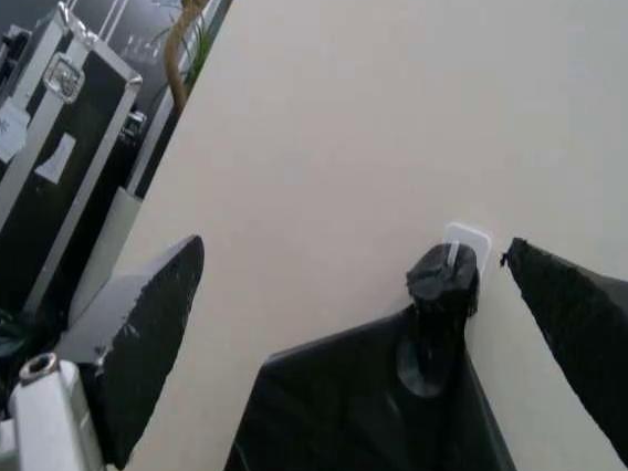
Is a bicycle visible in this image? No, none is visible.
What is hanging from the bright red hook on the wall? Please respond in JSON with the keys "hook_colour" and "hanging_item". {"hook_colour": "white, not bright red", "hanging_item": "a black item resembling a bag"}
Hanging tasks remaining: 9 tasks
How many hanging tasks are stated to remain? 9 tasks
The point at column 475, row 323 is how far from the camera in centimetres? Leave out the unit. 36.0
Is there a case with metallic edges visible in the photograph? Yes, a case with metallic edges is visible at the left of the photograph.
